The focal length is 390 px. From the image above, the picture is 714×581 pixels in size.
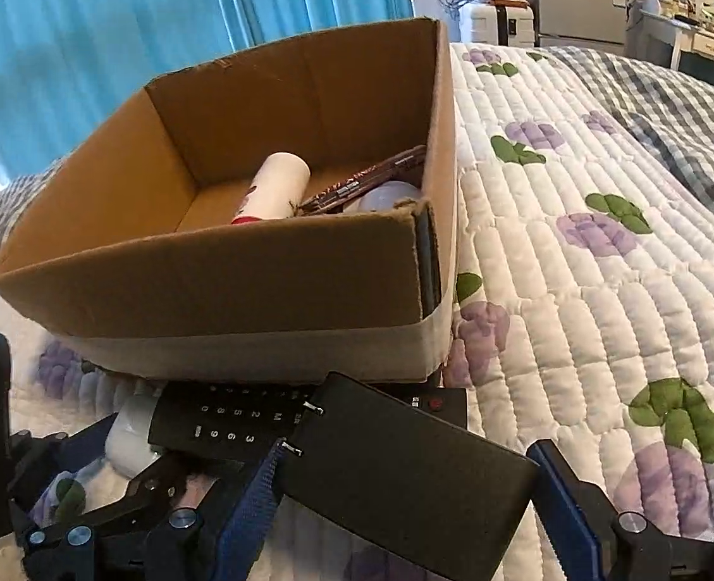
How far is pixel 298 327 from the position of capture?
0.396 feet

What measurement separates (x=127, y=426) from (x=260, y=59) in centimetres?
23.8

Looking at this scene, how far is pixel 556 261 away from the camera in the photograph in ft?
0.581

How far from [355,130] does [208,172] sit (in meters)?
0.130

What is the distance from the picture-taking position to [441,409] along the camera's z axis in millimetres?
150

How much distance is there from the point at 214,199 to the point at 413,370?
0.234 metres

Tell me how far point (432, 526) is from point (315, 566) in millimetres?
83

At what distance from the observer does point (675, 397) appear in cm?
11.1

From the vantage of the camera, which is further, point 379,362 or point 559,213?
point 559,213

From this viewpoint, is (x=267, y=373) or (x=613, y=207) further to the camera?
(x=613, y=207)

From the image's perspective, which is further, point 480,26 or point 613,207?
point 480,26

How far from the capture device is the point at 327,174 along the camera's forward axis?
0.278 metres

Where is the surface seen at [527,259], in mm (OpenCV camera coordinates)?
(86, -17, 185)

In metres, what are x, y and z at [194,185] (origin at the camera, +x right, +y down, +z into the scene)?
(-0.141, -0.092, 0.308)

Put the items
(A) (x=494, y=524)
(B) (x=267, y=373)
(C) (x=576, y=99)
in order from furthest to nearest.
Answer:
(C) (x=576, y=99) > (B) (x=267, y=373) > (A) (x=494, y=524)

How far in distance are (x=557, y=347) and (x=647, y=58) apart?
6.870 feet

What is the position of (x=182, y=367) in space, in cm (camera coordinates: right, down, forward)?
(-7.8, 3.1, 15.7)

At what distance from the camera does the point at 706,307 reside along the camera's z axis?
118 mm

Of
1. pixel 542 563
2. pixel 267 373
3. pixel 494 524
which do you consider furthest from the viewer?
pixel 267 373

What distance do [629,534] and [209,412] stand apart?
0.543 feet

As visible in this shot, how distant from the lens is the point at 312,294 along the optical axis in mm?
107

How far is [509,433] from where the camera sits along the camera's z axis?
0.139m

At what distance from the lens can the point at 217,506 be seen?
0.244 feet
